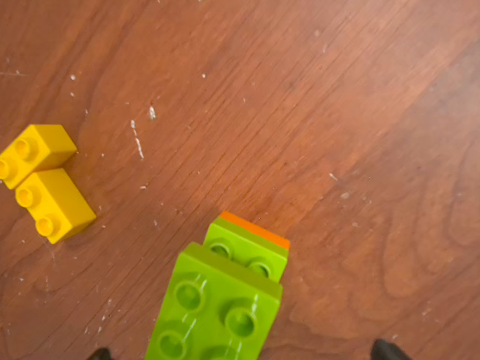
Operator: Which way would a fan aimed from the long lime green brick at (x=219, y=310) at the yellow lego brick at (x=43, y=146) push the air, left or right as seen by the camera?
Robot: left
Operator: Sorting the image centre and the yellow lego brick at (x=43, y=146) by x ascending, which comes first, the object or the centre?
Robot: the object
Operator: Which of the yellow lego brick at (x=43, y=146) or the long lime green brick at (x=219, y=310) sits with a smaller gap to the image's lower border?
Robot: the long lime green brick
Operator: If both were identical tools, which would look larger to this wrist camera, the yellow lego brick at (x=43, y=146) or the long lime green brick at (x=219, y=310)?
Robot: the long lime green brick
